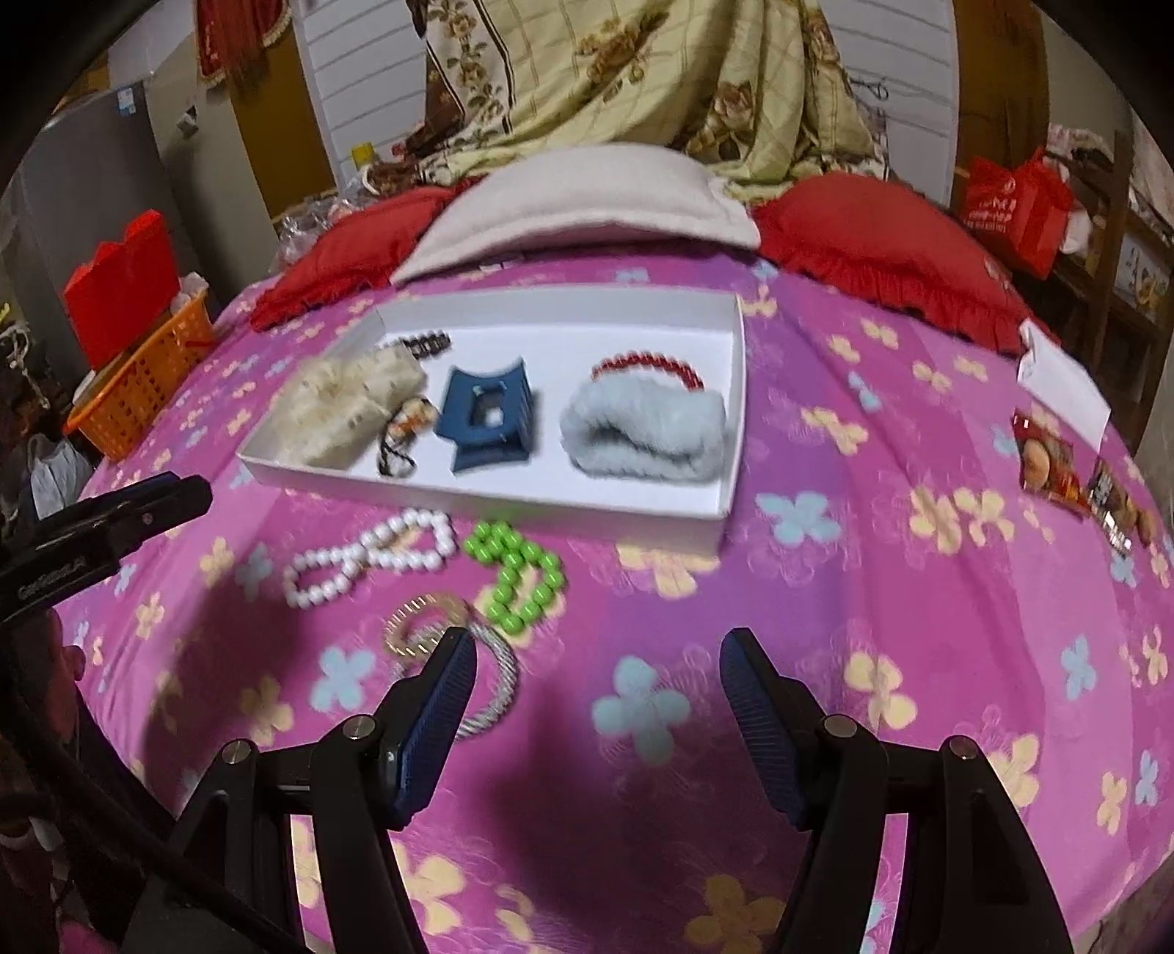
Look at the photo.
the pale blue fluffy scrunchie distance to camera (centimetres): 21.0
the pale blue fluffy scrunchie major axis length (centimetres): 8.0
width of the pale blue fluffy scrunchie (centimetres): 5.0
